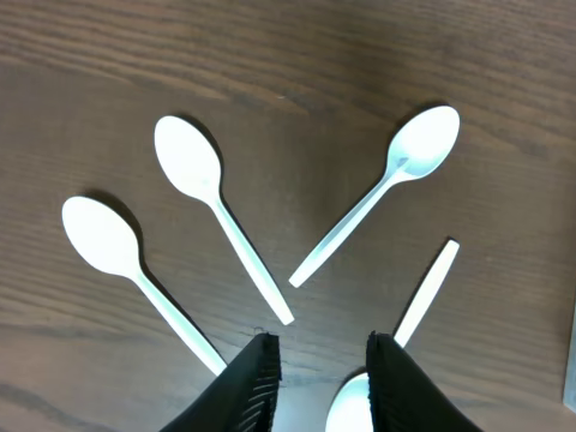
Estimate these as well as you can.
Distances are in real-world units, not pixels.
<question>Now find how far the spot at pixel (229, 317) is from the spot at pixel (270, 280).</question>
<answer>Approximately 39 millimetres.</answer>
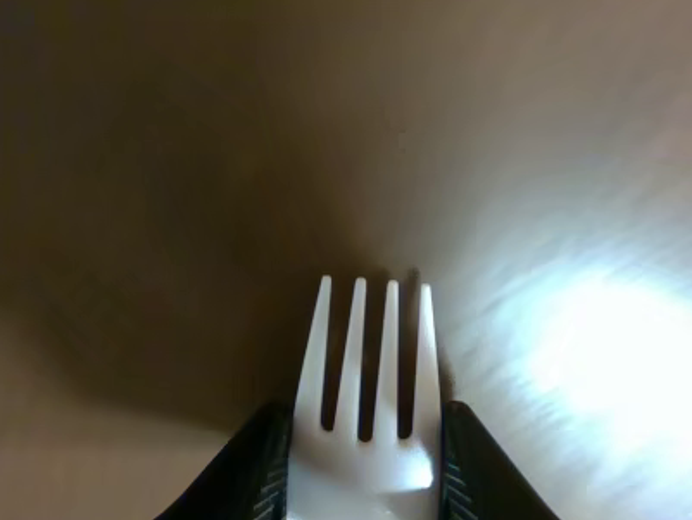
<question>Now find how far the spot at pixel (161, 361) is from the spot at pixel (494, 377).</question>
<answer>Approximately 56 millimetres.</answer>
